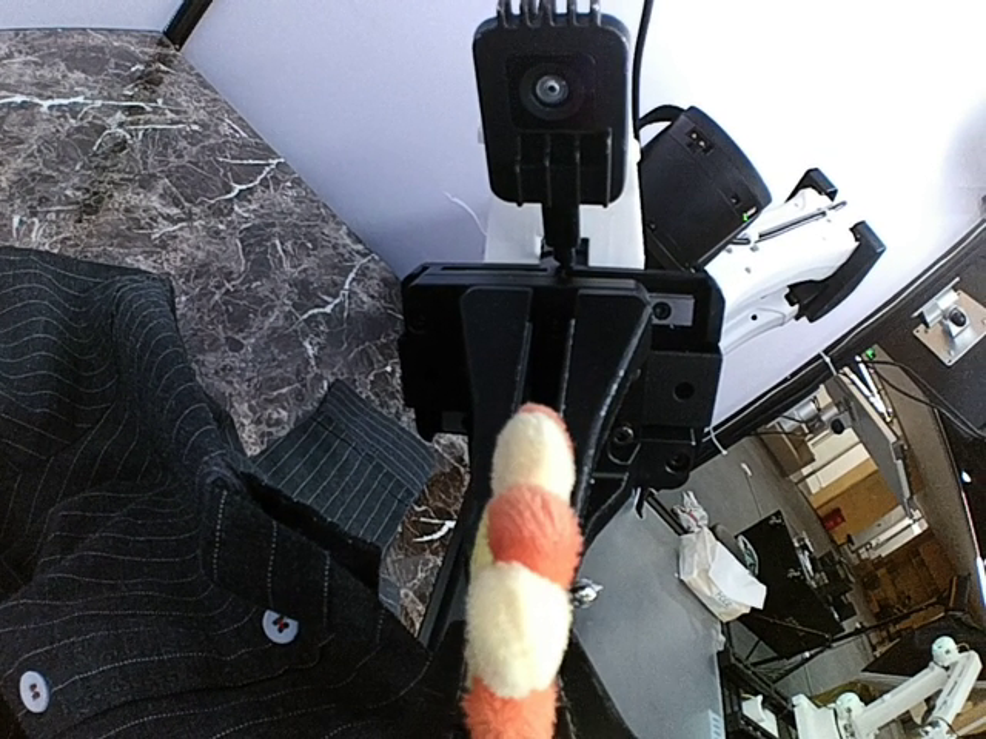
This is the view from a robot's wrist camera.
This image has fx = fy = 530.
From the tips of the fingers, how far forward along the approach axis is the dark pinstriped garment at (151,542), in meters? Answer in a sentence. Moving straight along its axis, the tool tip reaches the level of the dark pinstriped garment at (151,542) after 0.100 m.
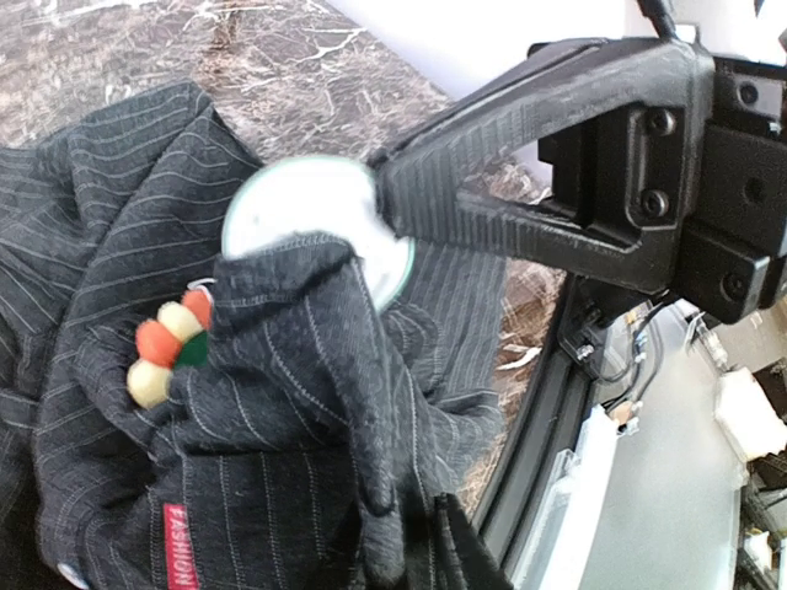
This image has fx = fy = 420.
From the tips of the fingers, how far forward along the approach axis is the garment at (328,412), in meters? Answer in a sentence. Moving straight along its axis, the tool tip reaches the level of the garment at (328,412) after 0.011 m.
